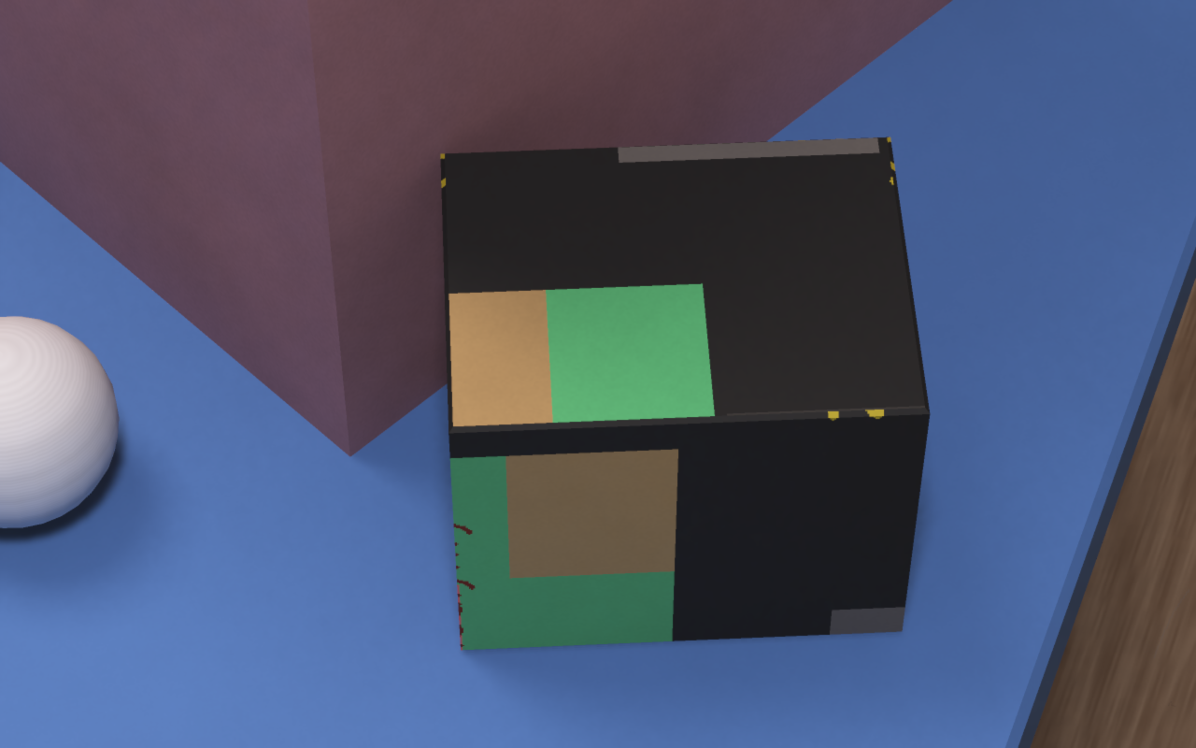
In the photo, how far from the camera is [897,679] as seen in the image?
619mm

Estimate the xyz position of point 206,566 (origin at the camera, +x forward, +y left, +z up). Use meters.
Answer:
(0.634, 0.074, -0.036)

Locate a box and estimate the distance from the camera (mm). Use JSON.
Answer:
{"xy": [680, 392], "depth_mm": 574}

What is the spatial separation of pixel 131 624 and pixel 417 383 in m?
0.074

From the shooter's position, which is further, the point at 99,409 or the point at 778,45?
the point at 778,45

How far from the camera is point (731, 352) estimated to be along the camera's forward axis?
1.903 ft

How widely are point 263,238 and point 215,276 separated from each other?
0.100 feet

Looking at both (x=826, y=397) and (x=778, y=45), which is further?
(x=778, y=45)

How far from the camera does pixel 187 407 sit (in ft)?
2.159

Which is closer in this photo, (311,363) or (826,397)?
(826,397)

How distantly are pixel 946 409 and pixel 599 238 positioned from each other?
0.097m

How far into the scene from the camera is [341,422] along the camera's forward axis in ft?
2.112

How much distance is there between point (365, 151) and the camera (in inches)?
23.30

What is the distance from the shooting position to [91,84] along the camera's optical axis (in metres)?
0.640

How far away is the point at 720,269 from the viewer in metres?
0.591

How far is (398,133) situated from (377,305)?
42 mm

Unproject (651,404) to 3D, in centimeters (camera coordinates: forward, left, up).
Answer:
(57.3, -0.9, -0.5)

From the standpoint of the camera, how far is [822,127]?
2.311 ft
